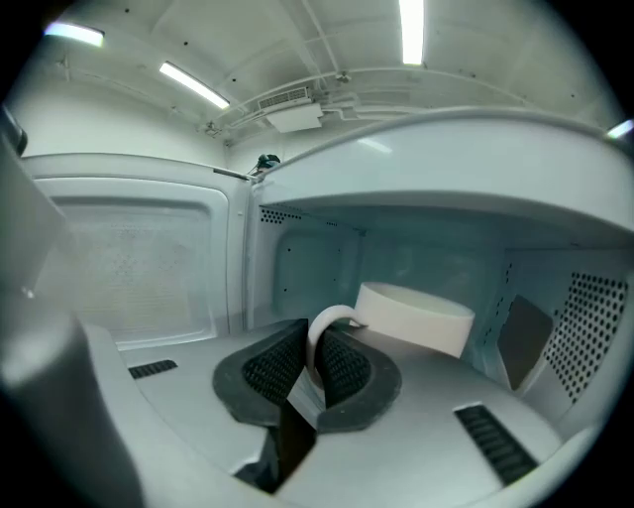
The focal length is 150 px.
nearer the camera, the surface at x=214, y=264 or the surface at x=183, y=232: The surface at x=183, y=232
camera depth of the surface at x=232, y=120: 235.3 centimetres
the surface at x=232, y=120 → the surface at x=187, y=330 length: 395.5 centimetres
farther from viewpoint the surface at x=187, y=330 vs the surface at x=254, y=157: The surface at x=254, y=157
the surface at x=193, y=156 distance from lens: 249.1 centimetres
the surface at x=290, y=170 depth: 11.0 centimetres
